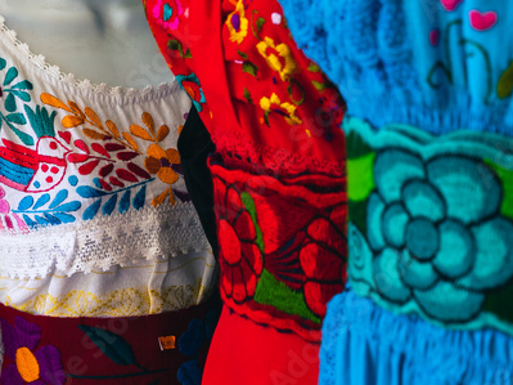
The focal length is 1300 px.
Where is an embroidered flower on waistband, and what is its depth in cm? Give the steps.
Pixel: (439, 233)
Endpoints: (394, 150), (480, 309)
Size in pixels = √((480 − 394)² + (309 − 150)²) = 181 px
Real size ≈ 15.0 cm
Distance = focal length × real size ÷ size in pixels = 1300 × 15.0 ÷ 181 = 107.7 cm
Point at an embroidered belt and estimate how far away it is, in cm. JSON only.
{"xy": [512, 232], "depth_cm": 103.9}
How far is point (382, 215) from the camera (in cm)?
112.2
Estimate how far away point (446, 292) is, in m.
1.076
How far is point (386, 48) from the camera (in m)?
1.070
